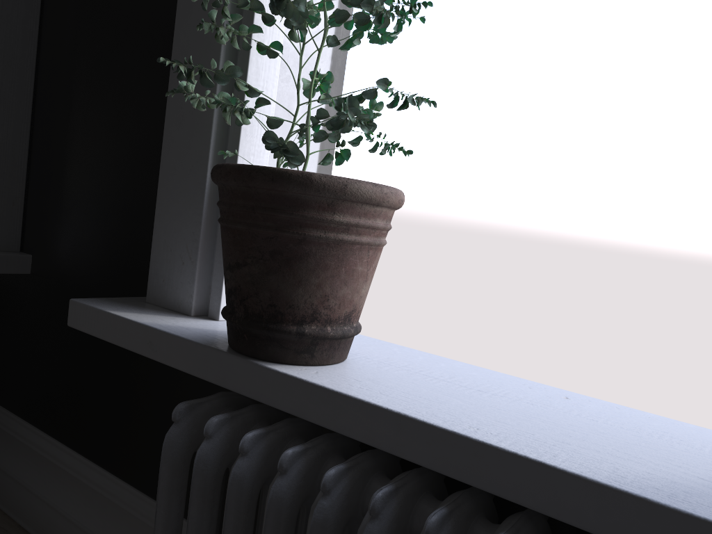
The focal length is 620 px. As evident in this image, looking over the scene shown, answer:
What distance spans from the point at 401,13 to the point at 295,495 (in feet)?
2.59

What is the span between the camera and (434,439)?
0.89 m

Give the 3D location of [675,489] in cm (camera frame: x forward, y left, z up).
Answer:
(76, -39, -26)

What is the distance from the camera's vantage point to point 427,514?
0.90 m

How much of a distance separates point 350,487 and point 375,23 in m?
0.74

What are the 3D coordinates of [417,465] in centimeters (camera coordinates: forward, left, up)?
(124, -12, -38)

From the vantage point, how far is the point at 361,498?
0.95m

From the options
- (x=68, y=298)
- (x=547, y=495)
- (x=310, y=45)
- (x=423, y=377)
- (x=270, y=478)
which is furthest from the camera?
(x=68, y=298)

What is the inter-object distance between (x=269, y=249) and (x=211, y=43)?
62 centimetres

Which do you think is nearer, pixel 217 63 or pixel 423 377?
pixel 423 377

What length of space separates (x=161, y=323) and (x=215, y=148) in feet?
1.37

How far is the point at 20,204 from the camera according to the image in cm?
217

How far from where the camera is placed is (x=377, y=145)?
1249 millimetres

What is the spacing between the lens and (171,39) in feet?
5.60

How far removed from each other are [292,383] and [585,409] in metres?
0.52

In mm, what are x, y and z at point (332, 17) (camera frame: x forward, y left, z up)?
(1095, 43, 466)

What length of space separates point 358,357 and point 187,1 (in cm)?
93

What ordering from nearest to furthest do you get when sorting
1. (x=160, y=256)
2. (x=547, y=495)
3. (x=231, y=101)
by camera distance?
(x=547, y=495)
(x=231, y=101)
(x=160, y=256)

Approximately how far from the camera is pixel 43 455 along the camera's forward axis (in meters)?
2.06

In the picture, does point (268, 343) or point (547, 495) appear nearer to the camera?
point (547, 495)

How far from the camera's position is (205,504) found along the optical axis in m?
1.06

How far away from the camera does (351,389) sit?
1.01 meters

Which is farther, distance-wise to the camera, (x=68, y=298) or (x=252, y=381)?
(x=68, y=298)
